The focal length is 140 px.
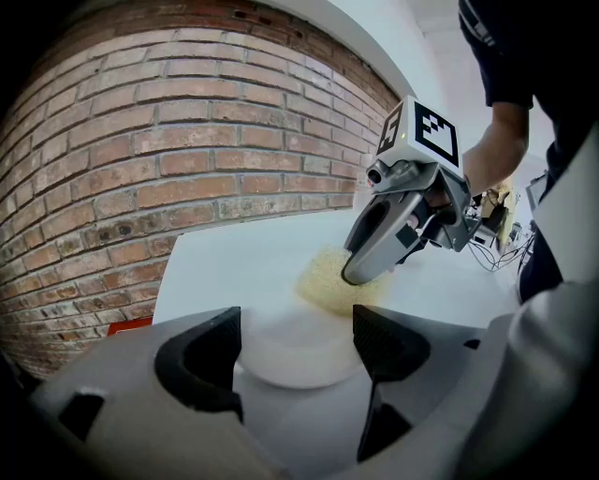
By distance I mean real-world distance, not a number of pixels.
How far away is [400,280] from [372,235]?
0.384ft

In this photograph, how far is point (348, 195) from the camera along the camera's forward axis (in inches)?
22.43

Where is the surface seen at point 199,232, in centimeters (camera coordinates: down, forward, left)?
(-1.7, 29.4, 23.7)

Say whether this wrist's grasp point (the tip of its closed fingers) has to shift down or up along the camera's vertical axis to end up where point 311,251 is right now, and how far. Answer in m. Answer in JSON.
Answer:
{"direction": "up", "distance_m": 0.032}

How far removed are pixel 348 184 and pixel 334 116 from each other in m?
0.263

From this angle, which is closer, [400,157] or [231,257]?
[400,157]

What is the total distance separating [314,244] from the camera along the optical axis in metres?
0.268

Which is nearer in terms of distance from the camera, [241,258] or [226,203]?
[241,258]

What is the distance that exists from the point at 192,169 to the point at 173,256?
0.193 m

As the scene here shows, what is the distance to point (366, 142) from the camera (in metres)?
0.520

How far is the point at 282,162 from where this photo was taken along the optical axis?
363mm

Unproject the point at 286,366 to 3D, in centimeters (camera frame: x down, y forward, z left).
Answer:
(8.9, 7.9, 0.9)

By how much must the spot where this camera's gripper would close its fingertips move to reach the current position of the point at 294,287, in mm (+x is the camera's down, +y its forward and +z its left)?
(3, 51, 15)

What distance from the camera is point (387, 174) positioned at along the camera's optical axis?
13.3 cm

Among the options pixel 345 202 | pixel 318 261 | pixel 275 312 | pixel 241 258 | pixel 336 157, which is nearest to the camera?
pixel 275 312

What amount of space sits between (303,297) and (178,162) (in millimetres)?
358

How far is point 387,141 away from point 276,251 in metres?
0.216

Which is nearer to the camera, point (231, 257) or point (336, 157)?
point (231, 257)

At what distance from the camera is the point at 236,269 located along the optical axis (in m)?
0.182

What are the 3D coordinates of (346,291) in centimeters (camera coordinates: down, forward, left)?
(5.3, 13.6, -4.8)

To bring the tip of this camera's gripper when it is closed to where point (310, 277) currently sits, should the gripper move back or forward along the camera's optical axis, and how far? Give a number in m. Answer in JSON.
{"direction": "forward", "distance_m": 0.033}

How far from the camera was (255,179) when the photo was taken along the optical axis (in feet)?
1.119

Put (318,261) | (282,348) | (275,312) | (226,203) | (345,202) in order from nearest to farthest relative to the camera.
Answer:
1. (282,348)
2. (275,312)
3. (318,261)
4. (226,203)
5. (345,202)

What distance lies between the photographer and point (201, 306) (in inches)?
4.68

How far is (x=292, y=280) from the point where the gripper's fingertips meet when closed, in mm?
63

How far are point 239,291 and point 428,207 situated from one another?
0.697 ft

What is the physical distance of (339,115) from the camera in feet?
1.315
